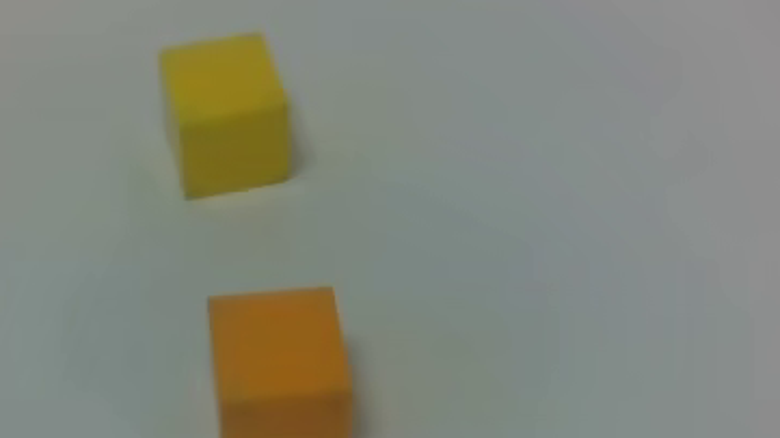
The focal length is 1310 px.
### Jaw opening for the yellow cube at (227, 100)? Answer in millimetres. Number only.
42

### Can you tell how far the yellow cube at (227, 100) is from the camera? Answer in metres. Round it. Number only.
0.46

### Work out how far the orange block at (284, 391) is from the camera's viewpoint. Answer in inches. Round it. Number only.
15

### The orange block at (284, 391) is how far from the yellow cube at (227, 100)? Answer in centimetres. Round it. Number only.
13

